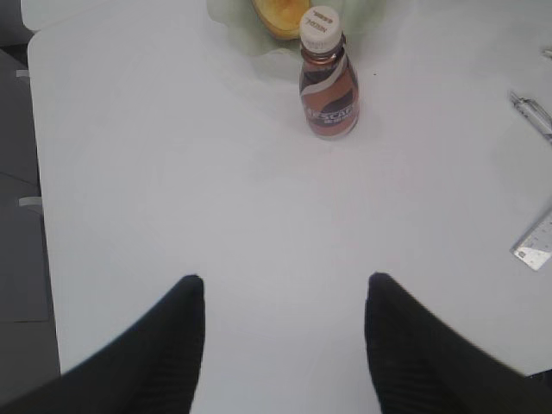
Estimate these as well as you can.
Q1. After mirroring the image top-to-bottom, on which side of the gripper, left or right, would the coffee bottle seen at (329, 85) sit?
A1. right

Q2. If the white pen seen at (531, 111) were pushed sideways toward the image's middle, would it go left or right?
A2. left

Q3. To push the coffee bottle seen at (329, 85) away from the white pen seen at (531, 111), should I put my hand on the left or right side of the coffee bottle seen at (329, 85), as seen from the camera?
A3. right

